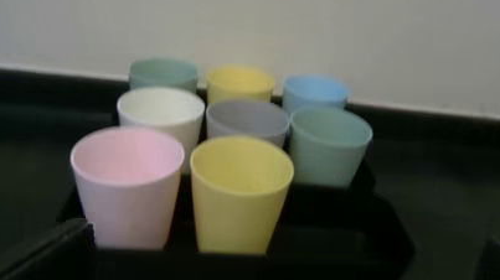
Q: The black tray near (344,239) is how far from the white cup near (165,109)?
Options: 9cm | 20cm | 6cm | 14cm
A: 20cm
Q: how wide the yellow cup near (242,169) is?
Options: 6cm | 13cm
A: 6cm
